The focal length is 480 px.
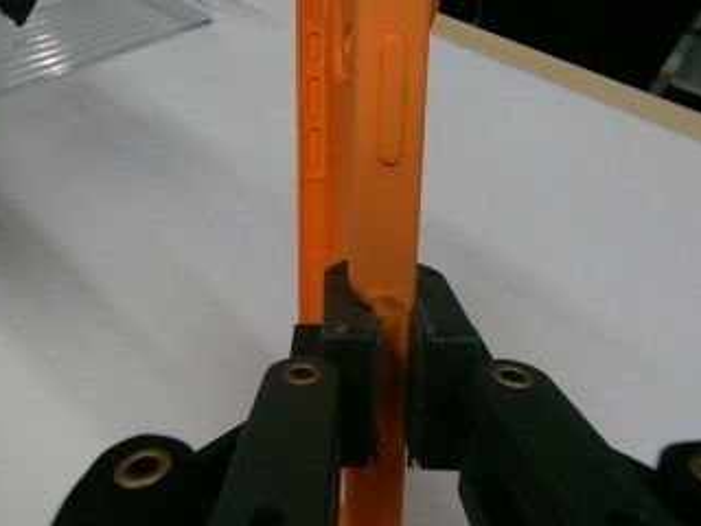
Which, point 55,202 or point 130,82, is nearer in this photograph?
point 55,202

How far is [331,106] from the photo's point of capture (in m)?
0.116

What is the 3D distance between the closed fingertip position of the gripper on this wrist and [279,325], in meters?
0.085

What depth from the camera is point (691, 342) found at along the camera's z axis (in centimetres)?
20.5

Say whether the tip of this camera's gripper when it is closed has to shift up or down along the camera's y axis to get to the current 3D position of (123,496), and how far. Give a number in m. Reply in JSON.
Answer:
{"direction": "down", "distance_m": 0.019}

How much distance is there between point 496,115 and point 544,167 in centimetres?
5.5

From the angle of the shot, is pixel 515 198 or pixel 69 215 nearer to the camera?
pixel 69 215

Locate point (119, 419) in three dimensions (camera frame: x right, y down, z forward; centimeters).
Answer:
(-7.8, 5.3, 15.8)

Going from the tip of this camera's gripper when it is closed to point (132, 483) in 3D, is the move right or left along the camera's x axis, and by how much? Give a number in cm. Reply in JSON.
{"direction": "left", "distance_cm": 2.9}

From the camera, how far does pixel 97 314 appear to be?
0.183m

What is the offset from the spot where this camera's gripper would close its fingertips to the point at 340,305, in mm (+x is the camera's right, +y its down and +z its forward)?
(-6, 1, -30)

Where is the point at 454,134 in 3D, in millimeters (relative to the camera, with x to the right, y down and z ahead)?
(63, -78, 291)

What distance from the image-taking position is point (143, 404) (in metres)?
0.162

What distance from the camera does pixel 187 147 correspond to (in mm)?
257

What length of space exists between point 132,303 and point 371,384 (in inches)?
5.72

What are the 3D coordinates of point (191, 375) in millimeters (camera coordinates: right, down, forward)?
(-58, 41, 171)

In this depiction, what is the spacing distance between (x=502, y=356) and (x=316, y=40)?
0.448 feet

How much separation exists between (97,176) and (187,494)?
0.735 feet

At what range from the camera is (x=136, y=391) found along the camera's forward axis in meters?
0.165

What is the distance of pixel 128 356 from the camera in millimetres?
173

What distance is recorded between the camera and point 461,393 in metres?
0.075

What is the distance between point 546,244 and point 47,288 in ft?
0.739

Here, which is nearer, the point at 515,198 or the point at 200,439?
the point at 200,439

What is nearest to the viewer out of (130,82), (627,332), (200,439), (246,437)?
(246,437)

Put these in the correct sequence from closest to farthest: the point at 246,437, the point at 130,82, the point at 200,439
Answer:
the point at 246,437 → the point at 200,439 → the point at 130,82

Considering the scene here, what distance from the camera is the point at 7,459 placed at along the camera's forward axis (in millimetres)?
146

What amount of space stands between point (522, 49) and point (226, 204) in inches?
13.68
